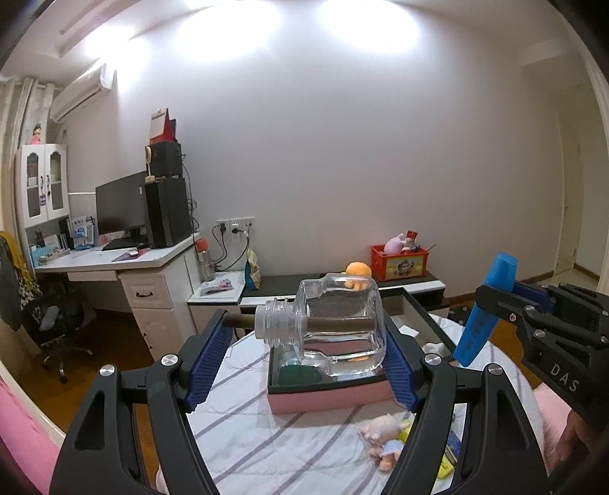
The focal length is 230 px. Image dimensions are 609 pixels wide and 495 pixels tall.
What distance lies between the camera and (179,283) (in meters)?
1.091

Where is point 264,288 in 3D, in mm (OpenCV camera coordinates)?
(-194, 217, 1336)

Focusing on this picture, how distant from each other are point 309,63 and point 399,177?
94.7cm

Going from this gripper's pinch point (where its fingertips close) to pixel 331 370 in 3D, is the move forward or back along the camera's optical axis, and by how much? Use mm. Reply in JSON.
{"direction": "back", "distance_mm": 34}

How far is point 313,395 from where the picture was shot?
254 millimetres

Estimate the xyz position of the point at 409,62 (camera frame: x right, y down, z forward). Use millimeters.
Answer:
(783, -1324, 1112)

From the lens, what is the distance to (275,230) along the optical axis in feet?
4.728

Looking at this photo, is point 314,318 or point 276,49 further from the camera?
point 276,49

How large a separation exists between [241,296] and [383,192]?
1.058 metres

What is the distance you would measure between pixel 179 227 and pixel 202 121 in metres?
0.684

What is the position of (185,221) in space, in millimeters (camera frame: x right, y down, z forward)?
(-665, -170, 1269)

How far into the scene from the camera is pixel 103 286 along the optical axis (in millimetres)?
1587

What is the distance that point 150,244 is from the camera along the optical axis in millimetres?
1105

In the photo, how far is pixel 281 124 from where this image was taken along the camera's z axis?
1259mm

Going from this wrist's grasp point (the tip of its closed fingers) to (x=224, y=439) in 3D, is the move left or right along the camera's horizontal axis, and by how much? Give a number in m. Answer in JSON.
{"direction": "left", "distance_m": 0.093}

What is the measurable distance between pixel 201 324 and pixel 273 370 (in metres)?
1.063

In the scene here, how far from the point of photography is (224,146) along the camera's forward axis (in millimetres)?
1287

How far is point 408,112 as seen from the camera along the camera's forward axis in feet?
4.044

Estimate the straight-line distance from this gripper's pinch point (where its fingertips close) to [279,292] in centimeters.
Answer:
116.5

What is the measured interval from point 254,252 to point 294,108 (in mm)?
934

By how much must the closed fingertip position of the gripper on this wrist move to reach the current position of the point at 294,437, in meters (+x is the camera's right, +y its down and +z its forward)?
(-0.005, 0.196, 0.092)

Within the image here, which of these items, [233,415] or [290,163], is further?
[290,163]

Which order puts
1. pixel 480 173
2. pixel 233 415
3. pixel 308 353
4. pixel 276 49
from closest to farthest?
pixel 308 353, pixel 233 415, pixel 276 49, pixel 480 173

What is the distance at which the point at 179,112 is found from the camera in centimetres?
120.4

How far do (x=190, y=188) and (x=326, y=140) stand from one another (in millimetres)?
893

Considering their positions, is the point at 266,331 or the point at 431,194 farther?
the point at 431,194

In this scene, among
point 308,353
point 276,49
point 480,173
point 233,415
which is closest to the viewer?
point 308,353
